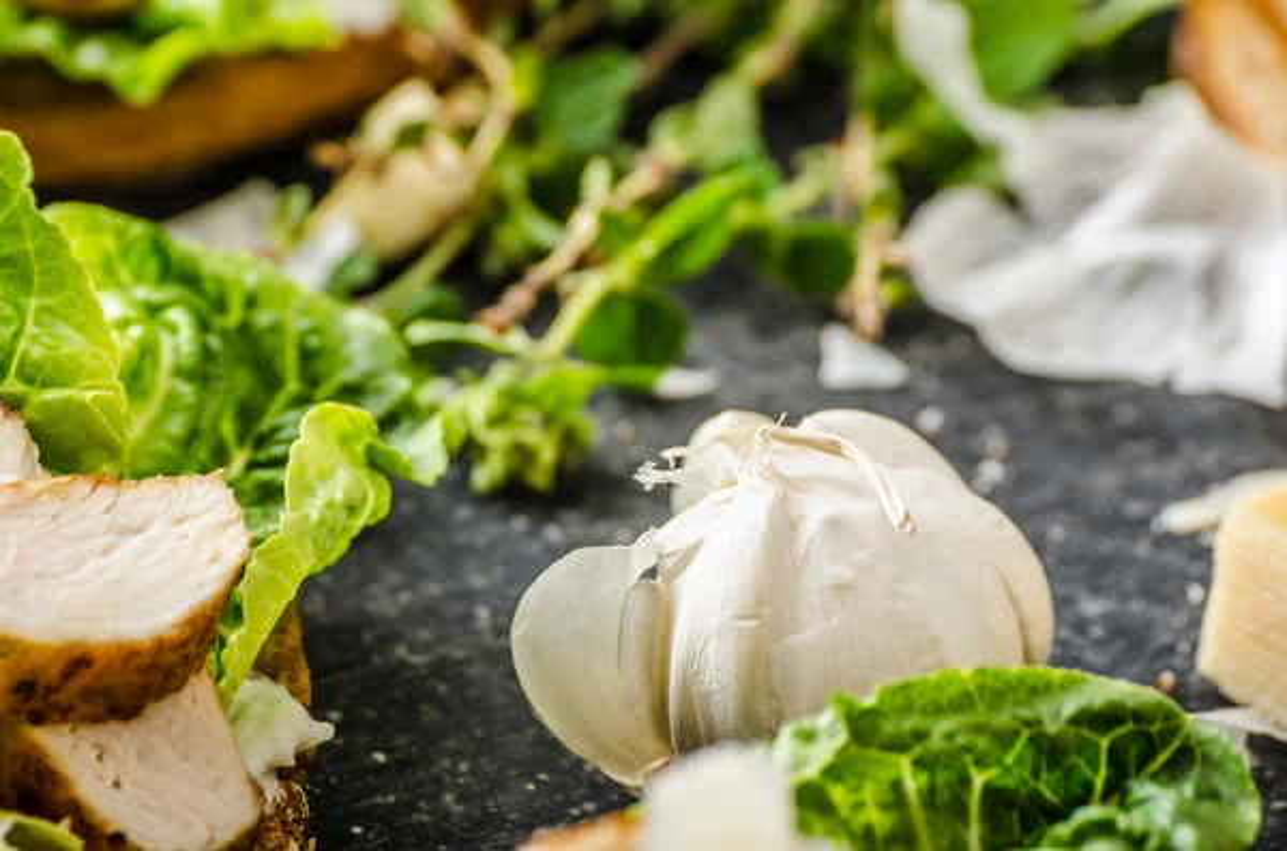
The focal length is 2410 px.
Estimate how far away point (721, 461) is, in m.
0.274
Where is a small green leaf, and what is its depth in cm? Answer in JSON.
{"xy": [691, 230], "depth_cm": 37.9}
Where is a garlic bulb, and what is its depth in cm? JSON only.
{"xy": [775, 592], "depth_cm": 25.9}
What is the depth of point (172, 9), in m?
0.425
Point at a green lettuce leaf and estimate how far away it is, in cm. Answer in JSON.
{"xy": [254, 401], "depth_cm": 31.0}
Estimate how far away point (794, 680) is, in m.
0.257
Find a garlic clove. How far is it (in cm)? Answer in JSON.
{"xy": [730, 624], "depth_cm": 25.7}
